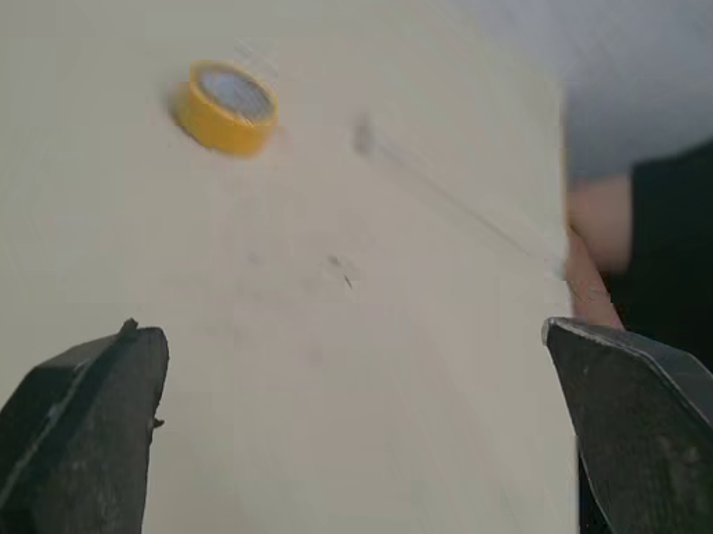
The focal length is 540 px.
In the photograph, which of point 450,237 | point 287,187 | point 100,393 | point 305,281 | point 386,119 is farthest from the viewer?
point 386,119

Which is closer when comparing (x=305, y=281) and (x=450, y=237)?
(x=305, y=281)

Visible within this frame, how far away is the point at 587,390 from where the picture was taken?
0.291 feet

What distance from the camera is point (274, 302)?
0.216m

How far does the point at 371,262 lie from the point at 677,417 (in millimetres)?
203

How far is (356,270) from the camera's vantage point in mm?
256

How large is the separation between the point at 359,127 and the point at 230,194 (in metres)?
0.140

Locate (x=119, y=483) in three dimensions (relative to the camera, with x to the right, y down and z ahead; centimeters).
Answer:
(-3.2, 2.9, 7.1)

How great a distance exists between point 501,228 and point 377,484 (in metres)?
0.226

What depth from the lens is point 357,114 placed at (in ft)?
1.228

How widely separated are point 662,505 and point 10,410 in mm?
81

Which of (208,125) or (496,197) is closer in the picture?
(208,125)

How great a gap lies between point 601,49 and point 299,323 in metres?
0.565

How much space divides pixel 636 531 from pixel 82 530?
71mm

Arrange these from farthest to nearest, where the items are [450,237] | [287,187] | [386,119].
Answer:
[386,119] > [450,237] > [287,187]

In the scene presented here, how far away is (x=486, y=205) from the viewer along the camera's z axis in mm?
378

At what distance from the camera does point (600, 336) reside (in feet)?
0.281

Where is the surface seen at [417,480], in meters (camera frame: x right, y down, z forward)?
(0.021, 0.076, 0.191)

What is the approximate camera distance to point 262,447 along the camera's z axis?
0.542 ft

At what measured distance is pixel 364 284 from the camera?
252mm

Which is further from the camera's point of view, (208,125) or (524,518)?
(208,125)

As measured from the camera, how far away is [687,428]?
6.5 cm

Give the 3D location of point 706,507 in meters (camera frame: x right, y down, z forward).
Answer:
(0.039, 0.027, 0.062)
